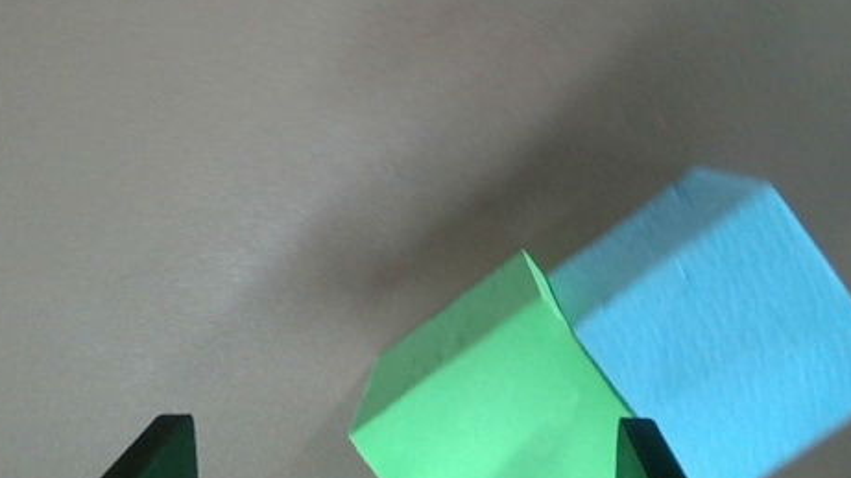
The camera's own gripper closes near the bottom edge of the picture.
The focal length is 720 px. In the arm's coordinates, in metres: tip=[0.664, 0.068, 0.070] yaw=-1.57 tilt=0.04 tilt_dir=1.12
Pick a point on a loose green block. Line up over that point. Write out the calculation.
Loose green block: pixel (491, 467)
Where the gripper would land: (412, 431)
Error right in the picture: about 0.020 m
Error up in the picture: about -0.010 m
Picture right, in the arm's axes = (cos(yaw), sin(yaw)) = (cos(-1.57), sin(-1.57)) = (0.001, -1.000)
Picture up, in the arm's axes = (-sin(yaw), cos(yaw)) = (1.000, 0.001)
Move = error right * picture right + error up * picture up = 0.020 * (0.001, -1.000) + (-0.010) * (1.000, 0.001) = (-0.010, -0.020) m
Goal = tip + move = (0.664, 0.068) + (-0.010, -0.020) = (0.654, 0.048) m
Distance to move = sqrt((-0.010)^2 + (-0.020)^2) = 0.022 m
Lined up before moving (within 0.02 m)? 0.022 >= 0.02, so no
